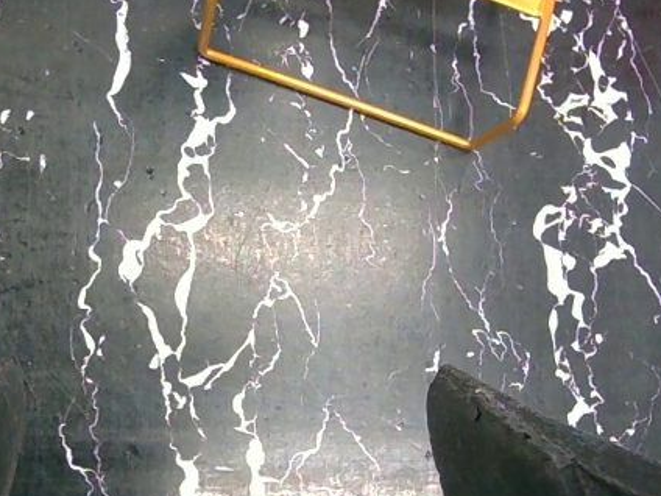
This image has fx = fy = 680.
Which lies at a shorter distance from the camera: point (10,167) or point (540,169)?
point (10,167)
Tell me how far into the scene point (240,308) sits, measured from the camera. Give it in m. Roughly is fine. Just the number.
0.33
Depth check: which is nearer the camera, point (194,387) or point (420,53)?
point (194,387)
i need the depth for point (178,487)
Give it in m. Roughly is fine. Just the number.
0.31
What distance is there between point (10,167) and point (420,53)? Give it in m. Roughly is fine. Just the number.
0.22
